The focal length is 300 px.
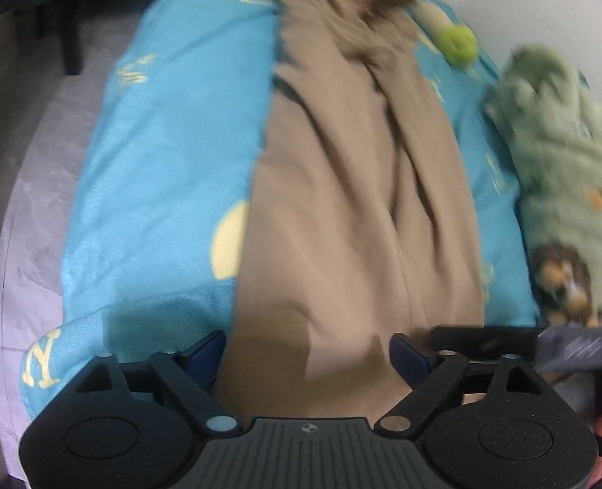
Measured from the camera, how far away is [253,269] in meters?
0.155

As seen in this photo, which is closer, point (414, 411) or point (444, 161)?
point (414, 411)

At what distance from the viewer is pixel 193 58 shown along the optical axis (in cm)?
20.5

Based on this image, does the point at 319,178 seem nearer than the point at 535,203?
Yes

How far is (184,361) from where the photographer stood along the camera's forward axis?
99 millimetres

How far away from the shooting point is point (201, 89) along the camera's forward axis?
19.7 cm

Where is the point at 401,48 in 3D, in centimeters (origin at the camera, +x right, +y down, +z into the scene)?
(12.8, -26.2, 31.2)

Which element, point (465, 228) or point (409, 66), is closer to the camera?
point (465, 228)

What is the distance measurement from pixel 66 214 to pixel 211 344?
0.560 metres

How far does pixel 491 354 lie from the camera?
13.2 cm

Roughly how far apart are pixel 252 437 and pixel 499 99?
2.156 feet

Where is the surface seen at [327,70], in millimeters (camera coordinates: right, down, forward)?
(20, -138, 204)

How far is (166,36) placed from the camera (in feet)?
0.703

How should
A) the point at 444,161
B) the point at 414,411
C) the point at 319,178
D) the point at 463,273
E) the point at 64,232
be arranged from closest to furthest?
1. the point at 414,411
2. the point at 319,178
3. the point at 463,273
4. the point at 444,161
5. the point at 64,232

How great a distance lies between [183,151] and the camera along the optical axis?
0.580ft

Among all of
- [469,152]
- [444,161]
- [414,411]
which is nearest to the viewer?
[414,411]

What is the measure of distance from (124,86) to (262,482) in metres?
0.270

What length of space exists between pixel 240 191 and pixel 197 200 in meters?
0.028

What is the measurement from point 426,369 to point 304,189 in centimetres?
11.9

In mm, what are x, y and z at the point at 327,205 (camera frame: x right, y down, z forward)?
(16, -23, 174)

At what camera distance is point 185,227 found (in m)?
0.163

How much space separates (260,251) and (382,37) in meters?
0.340

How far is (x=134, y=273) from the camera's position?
0.477 ft
